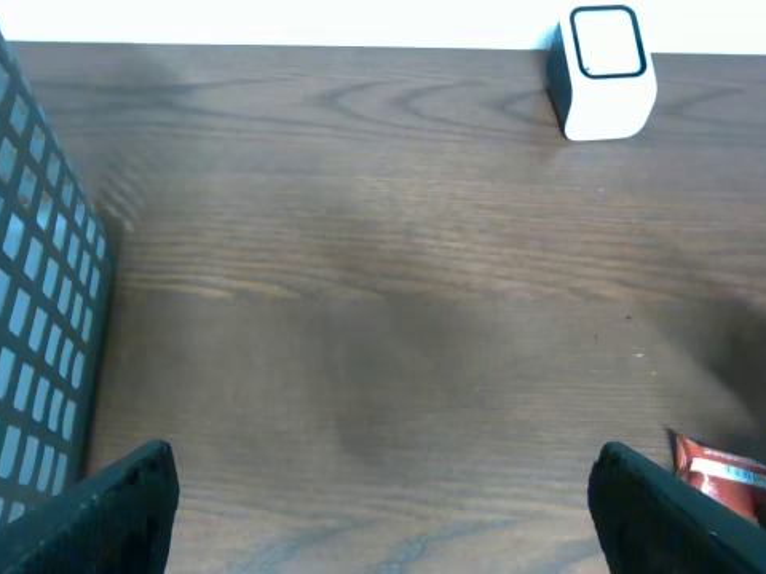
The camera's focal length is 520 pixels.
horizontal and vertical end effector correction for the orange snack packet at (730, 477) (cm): 25.3 right, then 21.5 down
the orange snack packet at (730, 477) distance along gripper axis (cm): 20.3
